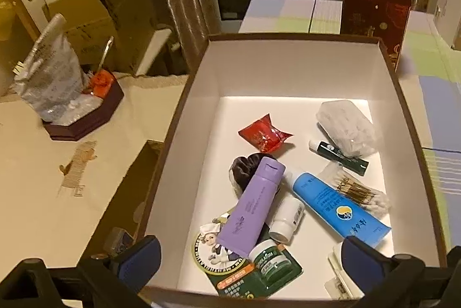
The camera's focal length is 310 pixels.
Does dragging the blue tube @ (336, 209) rightward take it away from the middle of the image?
1. yes
2. no
1. yes

In a pixel editor, which arrow, right or left, would you hold to drag a marker placed on the purple tube @ (252, 209) over to the blue tube @ (336, 209)?
1. left
2. right
2. right

